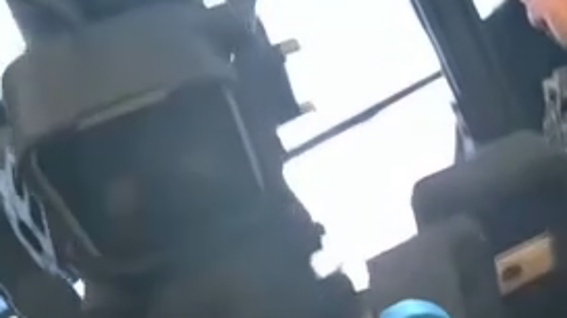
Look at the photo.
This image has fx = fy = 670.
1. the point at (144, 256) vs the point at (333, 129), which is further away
The more distant is the point at (333, 129).
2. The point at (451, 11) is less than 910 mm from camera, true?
yep
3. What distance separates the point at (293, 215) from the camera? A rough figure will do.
Maybe 178 mm.
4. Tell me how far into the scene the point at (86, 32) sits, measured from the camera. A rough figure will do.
Approximately 190 mm.
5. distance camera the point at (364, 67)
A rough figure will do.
Its depth is about 3148 mm.
